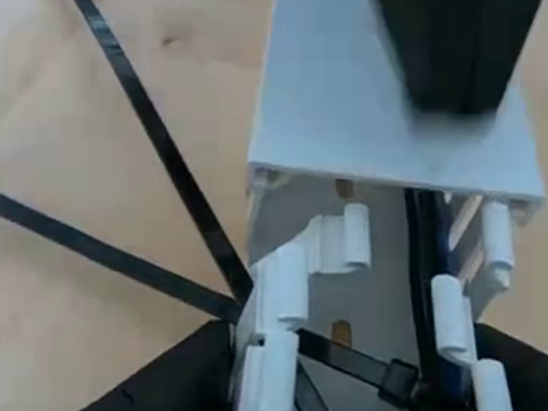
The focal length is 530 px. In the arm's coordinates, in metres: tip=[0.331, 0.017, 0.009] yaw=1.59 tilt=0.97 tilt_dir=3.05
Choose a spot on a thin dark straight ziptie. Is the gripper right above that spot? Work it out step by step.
Thin dark straight ziptie: at (229, 262)
Going straight down, the gripper lands at: (339, 372)
Offset right in the image: about -0.026 m
Offset up in the image: about 0.029 m
Image right, in the arm's axes = (cos(yaw), sin(yaw)) = (cos(1.59), sin(1.59)) = (-0.019, 1.000)
Image up, in the arm's axes = (-sin(yaw), cos(yaw)) = (-1.000, -0.019)
Move = offset right * image right + offset up * image up = -0.026 * (-0.019, 1.000) + 0.029 * (-1.000, -0.019) = (-0.029, -0.027) m
Goal = tip + move = (0.331, 0.017) + (-0.029, -0.027) = (0.302, -0.010) m
Distance to move = sqrt((-0.029)^2 + (-0.027)^2) = 0.040 m
Lined up (within 0.02 m)? 0.040 >= 0.02, so no
